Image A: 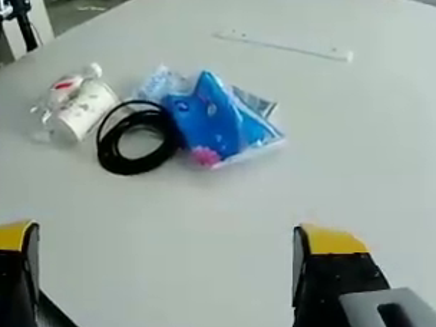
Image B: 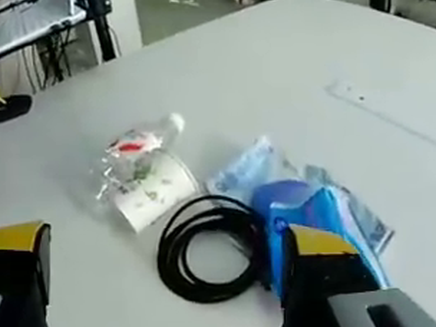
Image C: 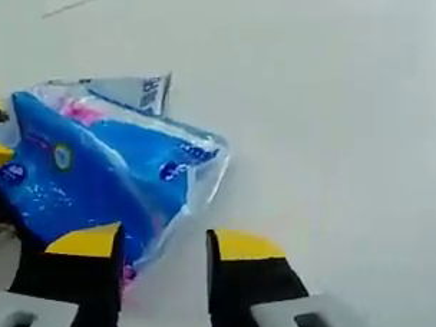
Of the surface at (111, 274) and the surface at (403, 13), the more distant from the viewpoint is the surface at (403, 13).
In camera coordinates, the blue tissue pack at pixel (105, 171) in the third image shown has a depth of 147mm.
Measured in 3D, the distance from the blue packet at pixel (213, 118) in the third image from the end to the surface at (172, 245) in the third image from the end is 155mm.
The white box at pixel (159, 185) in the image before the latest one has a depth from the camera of 311mm.
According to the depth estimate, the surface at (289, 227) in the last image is 171mm from the camera.
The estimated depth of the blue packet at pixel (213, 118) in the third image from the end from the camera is 358mm.
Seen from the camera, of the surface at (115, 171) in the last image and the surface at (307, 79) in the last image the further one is the surface at (307, 79) in the last image.
